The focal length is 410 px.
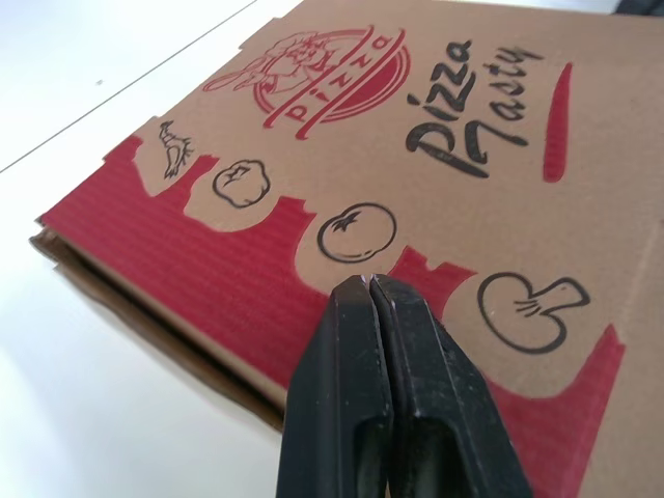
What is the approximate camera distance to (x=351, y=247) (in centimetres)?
11.6

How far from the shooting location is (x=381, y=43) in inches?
6.72

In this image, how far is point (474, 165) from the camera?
4.97 inches

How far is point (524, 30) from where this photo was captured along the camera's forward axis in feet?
0.53

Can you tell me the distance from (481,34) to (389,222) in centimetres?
10.2

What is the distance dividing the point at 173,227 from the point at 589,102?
0.14 m

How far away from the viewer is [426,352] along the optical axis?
0.217 feet

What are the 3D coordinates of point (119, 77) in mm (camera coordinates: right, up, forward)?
(-131, 107, 247)

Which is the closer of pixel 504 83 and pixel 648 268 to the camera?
pixel 648 268

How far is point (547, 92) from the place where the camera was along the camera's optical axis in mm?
141

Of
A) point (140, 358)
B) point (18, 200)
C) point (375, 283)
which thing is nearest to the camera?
point (375, 283)

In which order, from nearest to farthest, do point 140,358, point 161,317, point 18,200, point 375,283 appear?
point 375,283 → point 161,317 → point 140,358 → point 18,200

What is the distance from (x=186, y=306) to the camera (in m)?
0.11

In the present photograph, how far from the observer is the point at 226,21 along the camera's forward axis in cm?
27.5

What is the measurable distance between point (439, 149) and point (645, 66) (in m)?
0.08

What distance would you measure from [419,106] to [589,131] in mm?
55

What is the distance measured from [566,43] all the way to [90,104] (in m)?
0.25

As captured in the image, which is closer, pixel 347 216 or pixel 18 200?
pixel 347 216

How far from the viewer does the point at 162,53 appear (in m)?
0.26

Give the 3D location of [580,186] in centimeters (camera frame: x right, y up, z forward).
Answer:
(7.1, 1.9, 11.6)

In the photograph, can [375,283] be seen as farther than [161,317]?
No

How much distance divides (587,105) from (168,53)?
0.788 feet

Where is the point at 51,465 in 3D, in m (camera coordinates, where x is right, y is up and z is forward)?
(-0.100, -0.076, 0.142)
